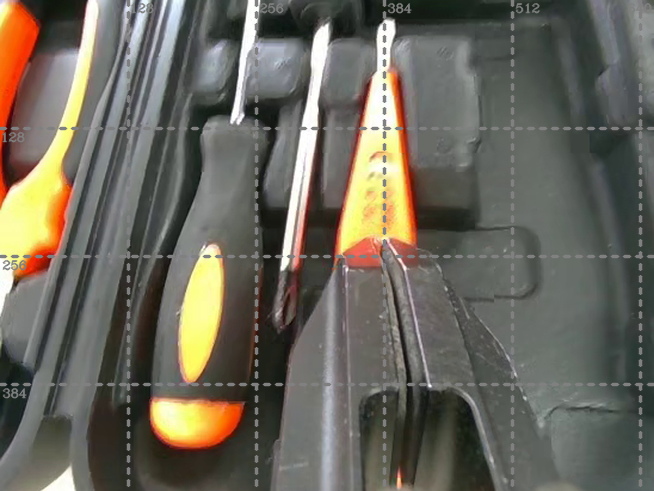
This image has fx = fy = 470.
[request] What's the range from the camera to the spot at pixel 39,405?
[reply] 10.6 centimetres
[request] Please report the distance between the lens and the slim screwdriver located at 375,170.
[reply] 10.6 centimetres
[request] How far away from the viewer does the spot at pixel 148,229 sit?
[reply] 11.7 centimetres
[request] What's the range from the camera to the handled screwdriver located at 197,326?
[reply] 10.6 centimetres
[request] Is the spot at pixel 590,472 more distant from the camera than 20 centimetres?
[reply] nope
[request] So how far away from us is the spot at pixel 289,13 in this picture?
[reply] 13.7 centimetres
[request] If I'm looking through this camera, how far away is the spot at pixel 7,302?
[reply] 11.8 centimetres
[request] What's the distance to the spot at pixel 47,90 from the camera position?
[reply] 14.4 centimetres
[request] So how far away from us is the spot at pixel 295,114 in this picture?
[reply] 12.4 centimetres
